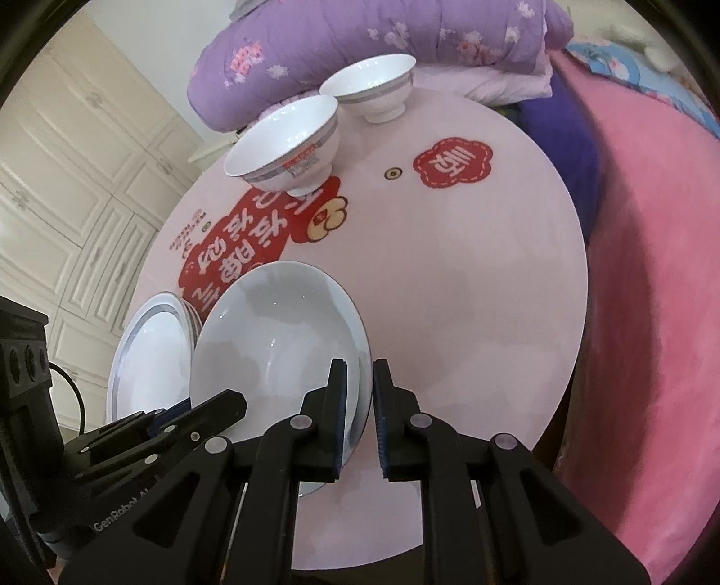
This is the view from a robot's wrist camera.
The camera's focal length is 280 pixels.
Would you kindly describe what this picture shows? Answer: A black robotic gripper reaches over a round, pale pink table with white dishes and red printed designs, with purple and pink bedding behind and beside it and white cabinets on the left.
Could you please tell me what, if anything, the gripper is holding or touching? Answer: The gripper appears to be gripping the rim of a large white bowl.
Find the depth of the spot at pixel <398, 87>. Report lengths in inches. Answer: 8.6
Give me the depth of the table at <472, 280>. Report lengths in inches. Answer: 6.3
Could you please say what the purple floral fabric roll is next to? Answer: The purple floral roll is next to the far edge of the round table, behind two bowls.
